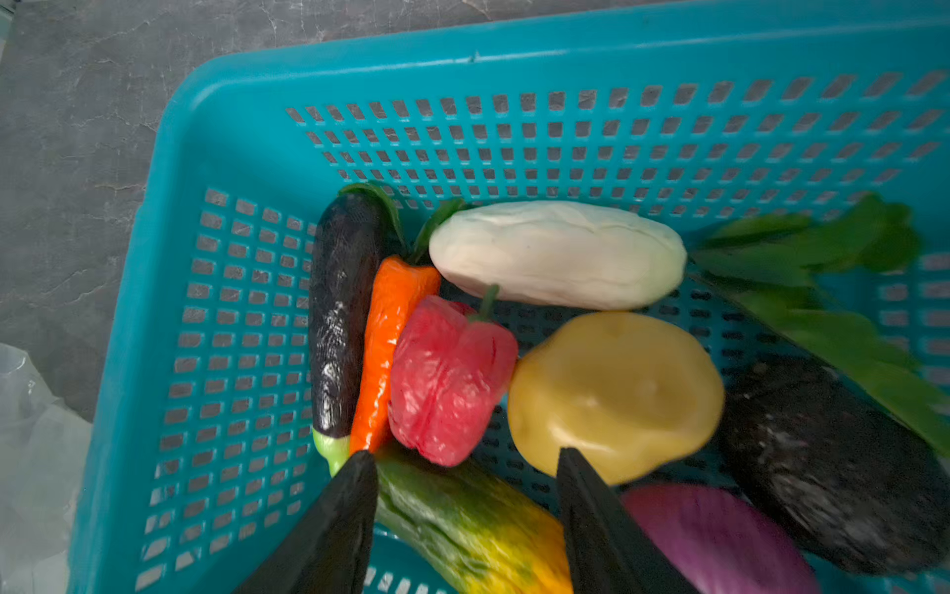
is the eggplant at x=354, y=225 on the right or left of the robot hand in this shot?
(a) right
(b) left
Answer: b
Which sideways move, left or right, lines the gripper up with the teal basket at x=694, y=114?
(a) right
(b) left
Answer: a
Which is it in the photo: is the dark wrinkled avocado at x=829, y=467 to the left or to the right of the eggplant at x=354, y=225?
(a) right
(b) left
Answer: a
Is the offset between the carrot at x=403, y=283 and the gripper's pointing line at most 17 mm?
(a) No
(b) Yes
Answer: a
which way does the red toy pepper at x=456, y=353 need to move to get to the dark wrinkled avocado at x=829, y=467? left or right?
(a) right
(b) left
Answer: a
Does moving the eggplant at x=354, y=225 to where the teal basket at x=694, y=114 is mean moving it farther from the camera or closer to the camera?
(a) closer
(b) farther
Answer: a
